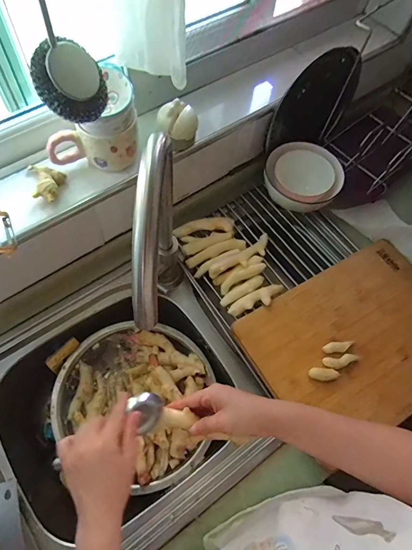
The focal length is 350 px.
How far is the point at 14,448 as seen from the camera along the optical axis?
63.0 centimetres

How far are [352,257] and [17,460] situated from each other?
0.751m

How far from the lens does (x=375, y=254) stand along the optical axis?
2.289 feet

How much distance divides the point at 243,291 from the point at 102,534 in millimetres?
432

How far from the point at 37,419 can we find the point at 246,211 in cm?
61.6

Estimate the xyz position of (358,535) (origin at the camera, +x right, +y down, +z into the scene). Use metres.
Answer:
(0.124, 0.214, 0.279)

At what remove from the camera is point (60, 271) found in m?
0.618

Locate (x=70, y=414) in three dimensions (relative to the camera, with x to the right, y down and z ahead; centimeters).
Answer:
(-25.0, 25.7, 60.4)

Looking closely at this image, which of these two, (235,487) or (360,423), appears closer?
(360,423)

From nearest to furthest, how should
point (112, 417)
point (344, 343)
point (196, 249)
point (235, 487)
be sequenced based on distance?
point (112, 417) → point (235, 487) → point (344, 343) → point (196, 249)

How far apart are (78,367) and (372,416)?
52.3 cm

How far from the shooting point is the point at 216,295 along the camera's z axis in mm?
657

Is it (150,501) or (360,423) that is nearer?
(360,423)

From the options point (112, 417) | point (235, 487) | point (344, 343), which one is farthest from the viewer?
point (344, 343)

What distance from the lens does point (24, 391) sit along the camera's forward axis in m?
0.670

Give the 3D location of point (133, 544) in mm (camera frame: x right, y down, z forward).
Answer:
(-106, 391, 469)

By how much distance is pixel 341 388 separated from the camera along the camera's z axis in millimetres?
577

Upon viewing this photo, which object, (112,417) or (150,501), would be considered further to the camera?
(150,501)

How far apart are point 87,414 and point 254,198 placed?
0.553 metres

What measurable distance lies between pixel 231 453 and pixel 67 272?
1.394 feet

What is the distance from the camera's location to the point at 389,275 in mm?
678

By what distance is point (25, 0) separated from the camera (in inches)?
23.15

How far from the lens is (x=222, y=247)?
67.8 centimetres
